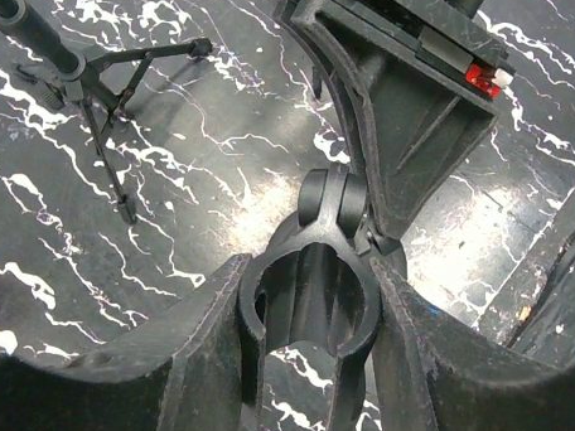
<question>Distance of point 233,137 from the lens?
A. 13.1 cm
B. 42.3 cm
C. 7.3 cm
D. 23.5 cm</question>
<answer>B</answer>
<question>Checking: how far is point 122,69 from my camera right now?
A. 80.5 cm
B. 43.1 cm
C. 23.1 cm</question>
<answer>B</answer>
<question>the camera and point 95,240 more than 18 cm apart?
A. Yes
B. No</question>
<answer>A</answer>
<question>quick check: point 416,20 or point 208,3 closer to cam?
A. point 208,3
B. point 416,20</question>
<answer>B</answer>
<question>depth of point 53,248
A. 25.7 cm
B. 41.4 cm</question>
<answer>B</answer>
<question>Straight-line distance, point 95,240 to point 53,248?
A. 7.2 cm
B. 3.4 cm
C. 15.0 cm
D. 1.6 cm</question>
<answer>B</answer>
